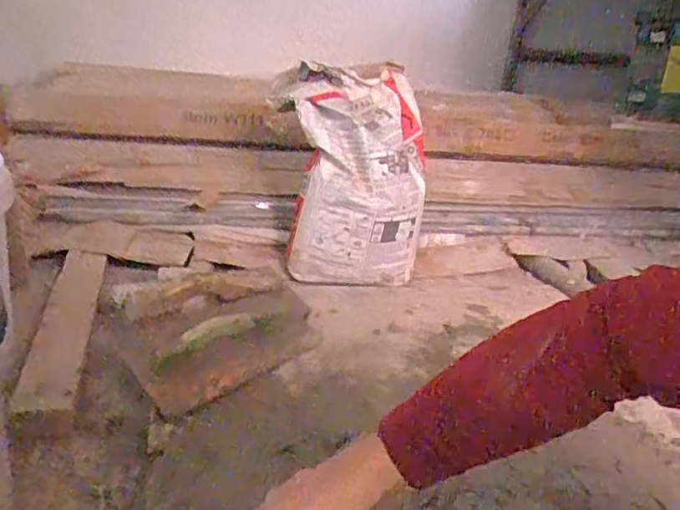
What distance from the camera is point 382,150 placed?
956mm

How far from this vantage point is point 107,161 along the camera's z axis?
1.205 metres

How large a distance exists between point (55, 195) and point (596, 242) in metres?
1.097

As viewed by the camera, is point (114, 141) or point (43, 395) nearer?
point (43, 395)

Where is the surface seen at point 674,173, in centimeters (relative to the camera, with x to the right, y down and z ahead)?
(80.1, -19.5, 141.3)

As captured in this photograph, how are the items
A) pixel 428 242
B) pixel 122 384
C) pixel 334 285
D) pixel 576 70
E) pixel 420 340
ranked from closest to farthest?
1. pixel 122 384
2. pixel 420 340
3. pixel 334 285
4. pixel 428 242
5. pixel 576 70

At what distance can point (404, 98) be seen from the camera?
3.258 feet

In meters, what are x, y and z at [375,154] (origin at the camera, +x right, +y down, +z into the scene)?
(0.058, -0.164, 0.959)

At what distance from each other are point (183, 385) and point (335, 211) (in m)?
0.385

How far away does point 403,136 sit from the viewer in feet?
3.255

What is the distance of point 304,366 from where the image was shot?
0.858 metres

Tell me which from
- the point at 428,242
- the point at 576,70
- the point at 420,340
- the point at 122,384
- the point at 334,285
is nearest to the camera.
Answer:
the point at 122,384

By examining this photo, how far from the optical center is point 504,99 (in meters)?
1.338

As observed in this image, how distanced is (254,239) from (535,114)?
0.692 m

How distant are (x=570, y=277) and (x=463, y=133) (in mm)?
366

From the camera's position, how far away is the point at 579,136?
1408mm

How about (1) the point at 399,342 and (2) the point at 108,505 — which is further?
(1) the point at 399,342

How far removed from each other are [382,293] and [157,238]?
1.417ft

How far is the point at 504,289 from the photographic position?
114.0 centimetres

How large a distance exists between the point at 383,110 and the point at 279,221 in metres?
0.308

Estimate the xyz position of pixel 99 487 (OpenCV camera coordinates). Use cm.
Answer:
(-27.5, 26.7, 67.7)

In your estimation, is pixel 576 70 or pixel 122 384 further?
pixel 576 70

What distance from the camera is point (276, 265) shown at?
112.1 cm
